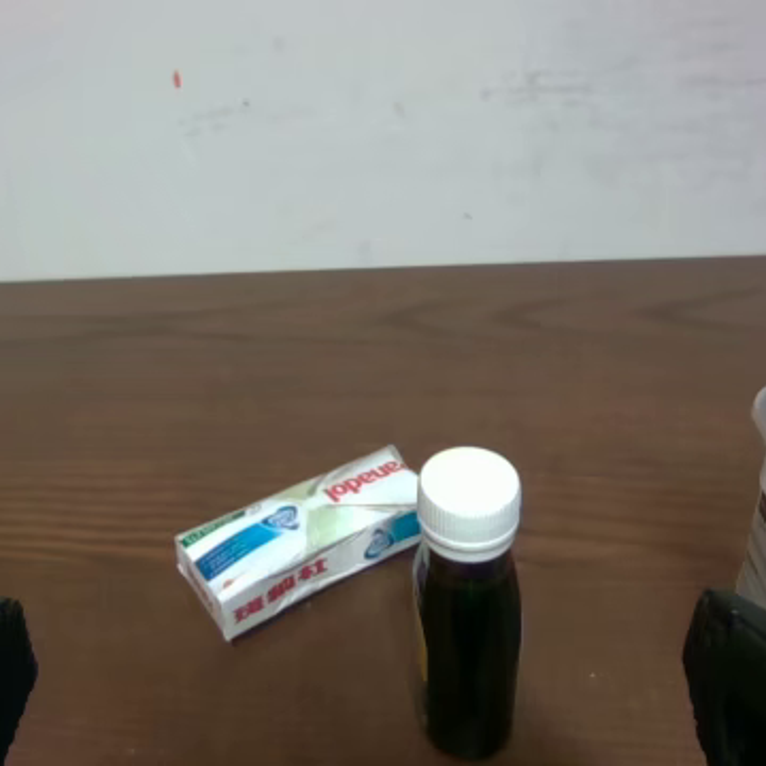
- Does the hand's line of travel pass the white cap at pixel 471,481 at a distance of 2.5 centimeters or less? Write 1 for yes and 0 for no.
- 0
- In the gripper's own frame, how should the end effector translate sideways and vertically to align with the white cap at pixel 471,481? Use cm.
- 3.8 centimeters right, then 4.0 centimeters down.
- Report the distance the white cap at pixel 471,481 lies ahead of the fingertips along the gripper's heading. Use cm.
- 9.5 centimeters.
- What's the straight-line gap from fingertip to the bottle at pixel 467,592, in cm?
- 11.7 centimeters.
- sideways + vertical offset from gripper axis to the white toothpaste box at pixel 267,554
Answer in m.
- 0.031 meters left, then 0.119 meters down.
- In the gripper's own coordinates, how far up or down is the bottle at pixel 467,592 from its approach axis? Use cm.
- 7.1 centimeters down.
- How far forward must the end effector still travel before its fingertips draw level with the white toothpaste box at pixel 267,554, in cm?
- 15.8 centimeters.
